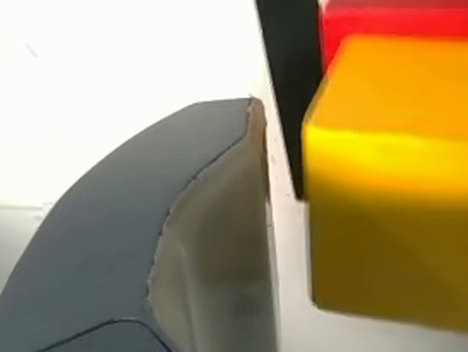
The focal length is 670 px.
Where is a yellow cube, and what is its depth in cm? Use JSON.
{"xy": [436, 139], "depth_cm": 10.1}
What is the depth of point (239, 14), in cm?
18.8
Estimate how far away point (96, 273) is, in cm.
8.3
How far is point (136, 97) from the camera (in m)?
0.214
